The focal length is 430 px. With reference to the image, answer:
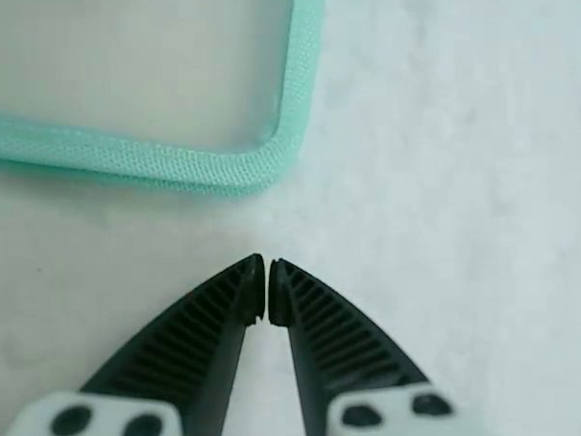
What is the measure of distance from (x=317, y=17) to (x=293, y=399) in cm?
14.2

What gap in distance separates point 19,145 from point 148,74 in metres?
0.049

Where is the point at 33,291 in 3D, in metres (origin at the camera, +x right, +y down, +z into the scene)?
(-0.086, 0.024, 0.146)

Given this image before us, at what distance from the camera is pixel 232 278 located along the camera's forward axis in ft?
0.416

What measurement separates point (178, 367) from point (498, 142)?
15.7cm

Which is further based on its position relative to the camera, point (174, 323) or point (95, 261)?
point (95, 261)

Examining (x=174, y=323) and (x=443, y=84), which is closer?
(x=174, y=323)

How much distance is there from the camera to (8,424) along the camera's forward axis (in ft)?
0.455

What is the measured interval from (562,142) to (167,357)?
0.183 meters

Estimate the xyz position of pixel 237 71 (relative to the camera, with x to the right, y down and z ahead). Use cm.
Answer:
(-2.0, -5.5, 16.3)

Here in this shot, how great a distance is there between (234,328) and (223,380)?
0.043 feet

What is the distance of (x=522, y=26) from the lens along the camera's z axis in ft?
0.619

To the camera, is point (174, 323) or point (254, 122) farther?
point (254, 122)

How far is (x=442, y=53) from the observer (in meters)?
0.185

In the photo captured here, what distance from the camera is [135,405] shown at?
0.076 m

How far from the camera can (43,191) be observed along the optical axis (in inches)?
5.89

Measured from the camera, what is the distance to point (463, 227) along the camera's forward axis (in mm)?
175

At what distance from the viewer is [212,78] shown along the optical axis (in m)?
0.161

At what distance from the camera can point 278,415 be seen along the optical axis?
156 millimetres

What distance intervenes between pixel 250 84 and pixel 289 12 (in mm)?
33

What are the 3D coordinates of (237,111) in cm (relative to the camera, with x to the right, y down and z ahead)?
(-2.0, -4.0, 16.2)
